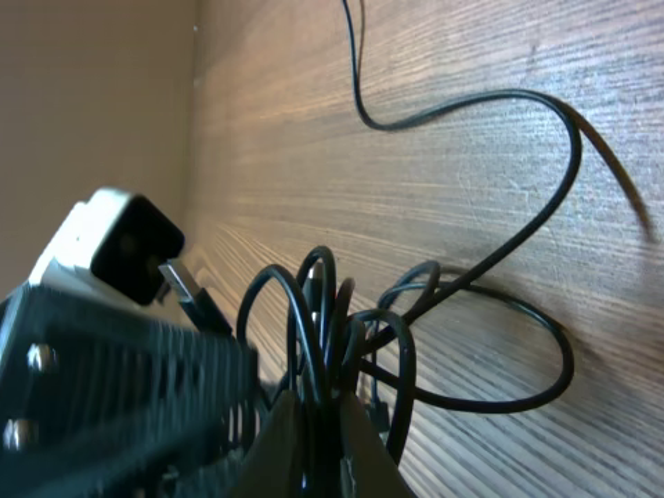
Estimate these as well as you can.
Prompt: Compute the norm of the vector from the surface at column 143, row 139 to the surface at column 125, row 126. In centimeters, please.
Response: 3.4 cm

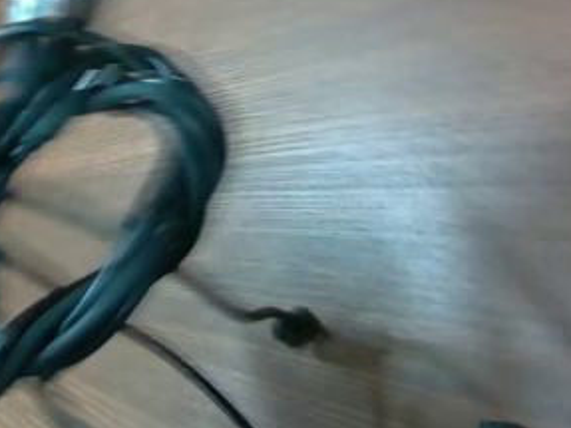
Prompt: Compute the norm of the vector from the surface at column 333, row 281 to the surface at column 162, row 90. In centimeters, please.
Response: 12.6 cm

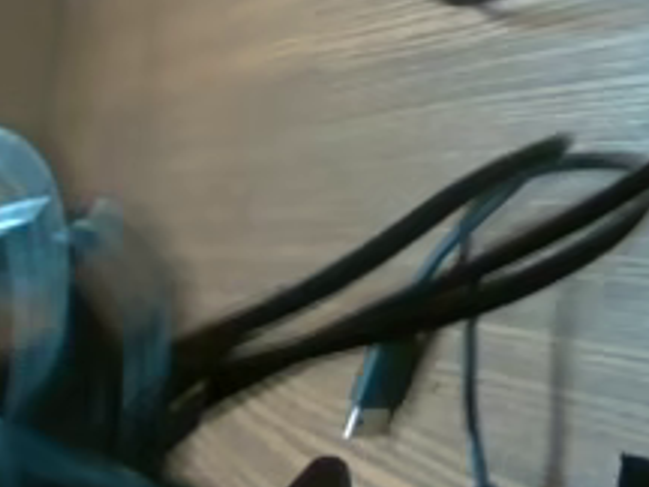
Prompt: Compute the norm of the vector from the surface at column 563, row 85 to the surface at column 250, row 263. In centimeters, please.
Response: 19.7 cm

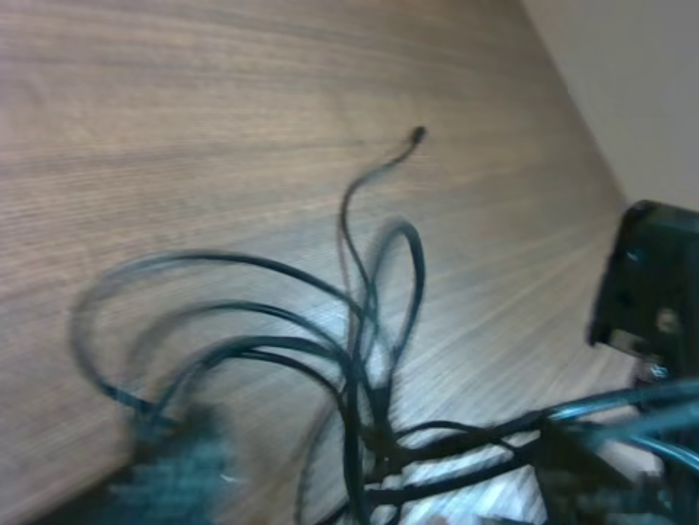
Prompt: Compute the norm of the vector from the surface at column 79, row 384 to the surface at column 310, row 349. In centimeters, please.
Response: 11.8 cm

